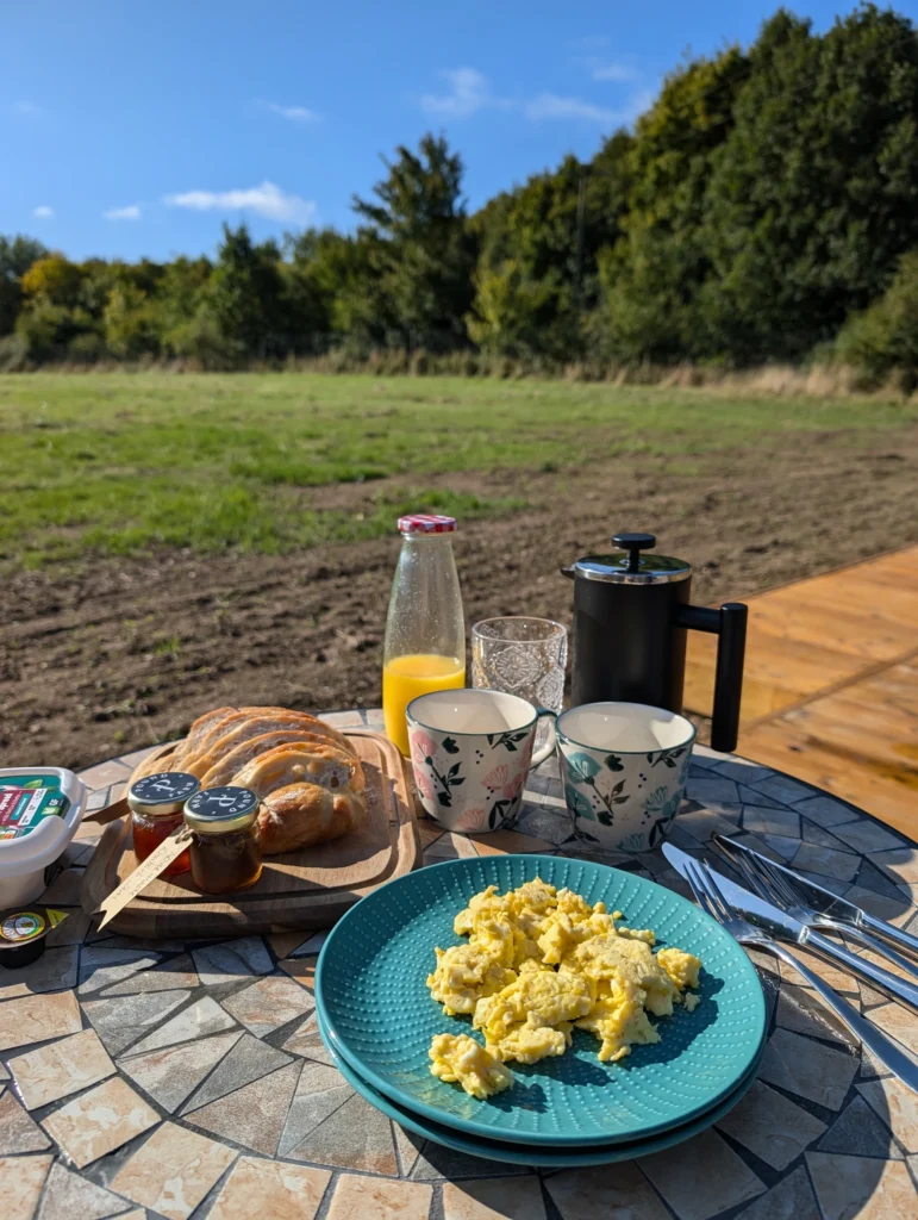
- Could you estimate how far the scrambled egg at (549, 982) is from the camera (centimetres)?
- Around 69.6 centimetres.
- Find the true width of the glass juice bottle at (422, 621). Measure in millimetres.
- Close to 65 millimetres.
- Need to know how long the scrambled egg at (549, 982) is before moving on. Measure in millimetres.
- It measures roughly 148 millimetres.
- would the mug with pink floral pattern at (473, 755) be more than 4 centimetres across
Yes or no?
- Yes.
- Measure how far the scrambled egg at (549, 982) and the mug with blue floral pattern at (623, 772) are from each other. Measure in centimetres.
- 19.5 centimetres
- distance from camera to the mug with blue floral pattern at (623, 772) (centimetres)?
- Its depth is about 85.2 centimetres.
